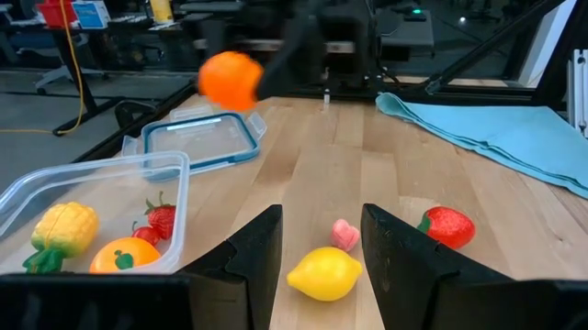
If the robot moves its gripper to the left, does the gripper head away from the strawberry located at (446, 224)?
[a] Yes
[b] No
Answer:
a
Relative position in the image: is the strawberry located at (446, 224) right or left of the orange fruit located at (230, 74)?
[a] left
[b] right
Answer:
b
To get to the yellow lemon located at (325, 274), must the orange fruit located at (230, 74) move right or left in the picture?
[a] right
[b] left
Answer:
a
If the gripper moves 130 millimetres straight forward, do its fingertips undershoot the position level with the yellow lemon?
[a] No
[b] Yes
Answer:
a
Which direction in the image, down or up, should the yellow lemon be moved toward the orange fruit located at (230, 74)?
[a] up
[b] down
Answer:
a
